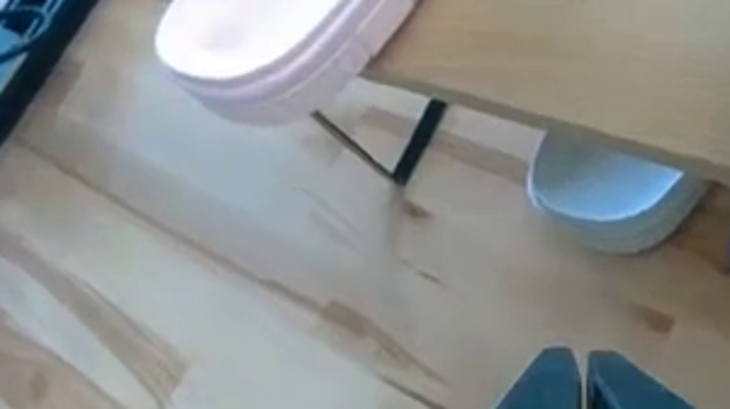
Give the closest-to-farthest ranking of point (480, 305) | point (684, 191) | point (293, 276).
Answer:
point (684, 191) < point (480, 305) < point (293, 276)

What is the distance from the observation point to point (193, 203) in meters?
0.53

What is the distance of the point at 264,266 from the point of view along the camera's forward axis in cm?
47.2

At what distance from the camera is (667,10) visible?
0.750 feet

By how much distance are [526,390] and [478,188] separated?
13.12 inches

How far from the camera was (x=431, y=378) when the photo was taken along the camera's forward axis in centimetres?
38.6

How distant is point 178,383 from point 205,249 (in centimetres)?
8.1

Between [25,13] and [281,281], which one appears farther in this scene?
[25,13]

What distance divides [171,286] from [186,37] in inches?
9.70

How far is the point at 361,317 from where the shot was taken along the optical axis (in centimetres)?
42.3

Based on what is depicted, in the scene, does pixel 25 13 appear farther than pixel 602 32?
Yes

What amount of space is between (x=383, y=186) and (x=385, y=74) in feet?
0.58

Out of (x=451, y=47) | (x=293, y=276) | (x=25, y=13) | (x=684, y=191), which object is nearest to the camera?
(x=451, y=47)

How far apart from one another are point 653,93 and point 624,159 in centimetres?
13.5

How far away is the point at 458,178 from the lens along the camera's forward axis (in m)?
0.43

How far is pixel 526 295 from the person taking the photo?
37.8cm

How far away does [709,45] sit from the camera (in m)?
0.22

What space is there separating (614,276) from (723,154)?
166 millimetres

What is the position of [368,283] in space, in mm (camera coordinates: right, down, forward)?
(3, 42, 429)

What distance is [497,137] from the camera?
16.73 inches

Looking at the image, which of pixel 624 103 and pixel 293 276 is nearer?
pixel 624 103

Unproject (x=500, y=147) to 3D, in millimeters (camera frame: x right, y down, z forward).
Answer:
(73, -31, 422)

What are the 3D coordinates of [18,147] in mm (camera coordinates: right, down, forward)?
(-250, -41, 651)
